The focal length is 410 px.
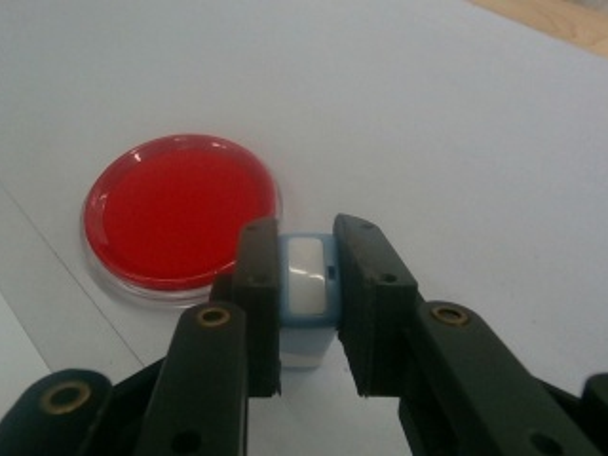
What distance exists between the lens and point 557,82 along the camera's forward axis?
0.800 ft

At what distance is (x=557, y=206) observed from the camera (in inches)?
7.53

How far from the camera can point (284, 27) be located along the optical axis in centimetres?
26.2

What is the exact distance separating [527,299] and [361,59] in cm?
16.0

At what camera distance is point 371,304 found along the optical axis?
72 mm

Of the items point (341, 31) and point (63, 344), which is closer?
point (63, 344)

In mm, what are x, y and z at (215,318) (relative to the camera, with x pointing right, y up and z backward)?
(-15, -16, -70)

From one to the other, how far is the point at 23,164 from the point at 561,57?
0.304 meters

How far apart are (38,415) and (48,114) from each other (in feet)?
0.669

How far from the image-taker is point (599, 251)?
7.05 inches

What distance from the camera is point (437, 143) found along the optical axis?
0.690 feet

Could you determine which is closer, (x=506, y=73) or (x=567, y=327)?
(x=567, y=327)

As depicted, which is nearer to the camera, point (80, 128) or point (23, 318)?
point (23, 318)

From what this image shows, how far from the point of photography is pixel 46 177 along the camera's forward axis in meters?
0.182

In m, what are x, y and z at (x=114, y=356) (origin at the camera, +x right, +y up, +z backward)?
(-0.067, -0.045, -0.140)

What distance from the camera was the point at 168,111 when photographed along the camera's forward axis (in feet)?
0.697

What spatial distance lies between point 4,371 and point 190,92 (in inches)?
6.22

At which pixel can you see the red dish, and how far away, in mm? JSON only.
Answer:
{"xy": [181, 211], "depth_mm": 162}
